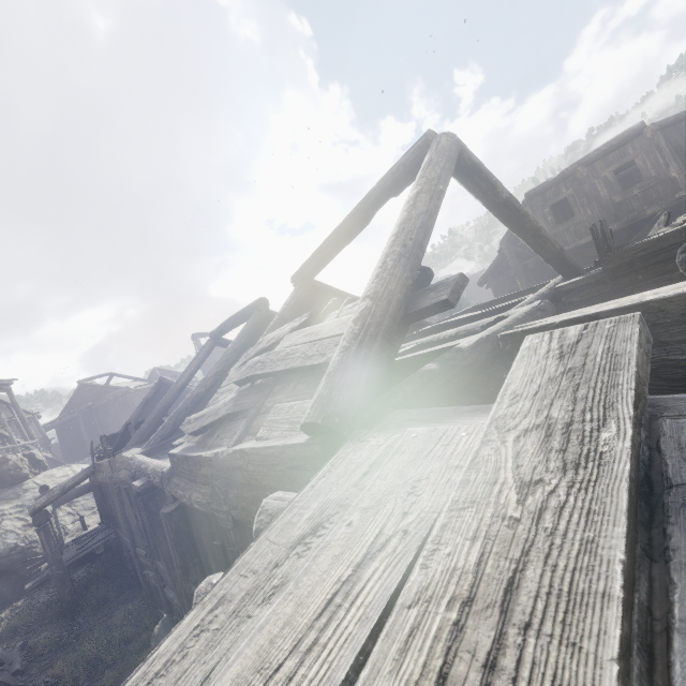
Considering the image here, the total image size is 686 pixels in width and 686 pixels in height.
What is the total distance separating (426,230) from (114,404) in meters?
44.6

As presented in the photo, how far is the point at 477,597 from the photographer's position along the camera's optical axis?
2.57 ft

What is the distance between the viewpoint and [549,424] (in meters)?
1.17

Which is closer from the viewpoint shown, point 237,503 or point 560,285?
point 237,503

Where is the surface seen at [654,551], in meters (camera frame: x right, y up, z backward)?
(0.69, -0.46, -0.76)

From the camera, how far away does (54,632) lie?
12.0 m

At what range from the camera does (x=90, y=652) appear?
919cm

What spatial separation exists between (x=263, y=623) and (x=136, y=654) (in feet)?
39.4

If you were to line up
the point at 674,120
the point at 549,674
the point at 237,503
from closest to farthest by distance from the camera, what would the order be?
the point at 549,674 → the point at 237,503 → the point at 674,120

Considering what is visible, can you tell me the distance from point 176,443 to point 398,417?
16.8 ft

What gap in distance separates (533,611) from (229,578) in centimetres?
129

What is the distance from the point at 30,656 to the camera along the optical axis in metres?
10.8

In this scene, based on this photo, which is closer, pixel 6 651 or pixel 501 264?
pixel 6 651

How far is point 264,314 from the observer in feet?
35.1

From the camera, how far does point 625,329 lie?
1403 millimetres

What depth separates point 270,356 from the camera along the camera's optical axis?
477 centimetres

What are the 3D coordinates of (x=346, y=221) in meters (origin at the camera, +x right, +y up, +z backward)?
(0.08, 2.56, -7.21)

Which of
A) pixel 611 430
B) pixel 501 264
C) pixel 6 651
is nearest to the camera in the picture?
pixel 611 430

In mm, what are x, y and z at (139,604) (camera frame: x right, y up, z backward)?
(-6903, -8870, -11656)

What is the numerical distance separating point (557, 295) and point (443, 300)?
5.13 metres

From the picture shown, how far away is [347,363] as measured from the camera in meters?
2.68

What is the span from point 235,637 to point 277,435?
2064 millimetres
